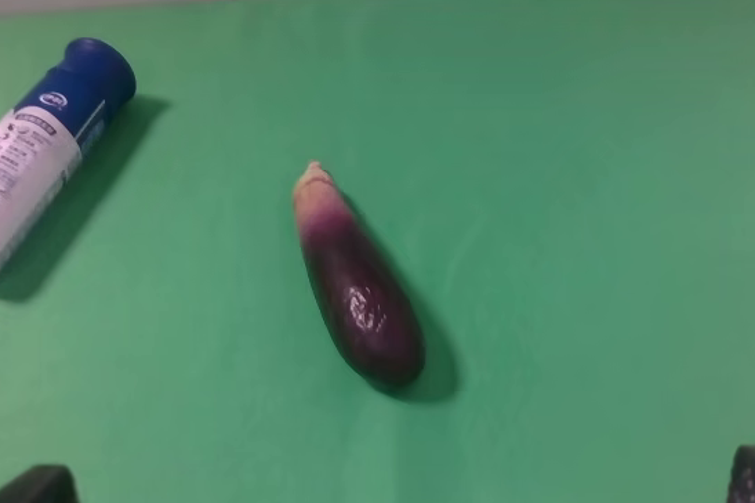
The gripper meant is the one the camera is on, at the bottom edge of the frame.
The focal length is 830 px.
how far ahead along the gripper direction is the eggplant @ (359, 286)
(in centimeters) ~27 cm
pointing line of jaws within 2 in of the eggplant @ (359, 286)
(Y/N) N
